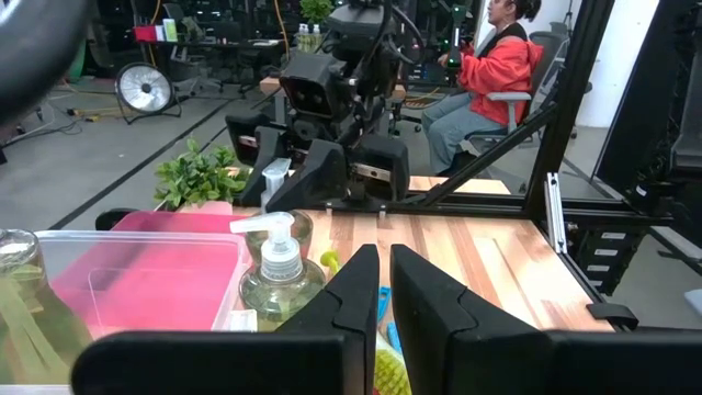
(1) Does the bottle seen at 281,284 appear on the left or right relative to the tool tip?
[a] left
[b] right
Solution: a
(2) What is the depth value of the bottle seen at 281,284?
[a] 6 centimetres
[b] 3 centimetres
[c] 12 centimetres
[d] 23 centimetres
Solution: d
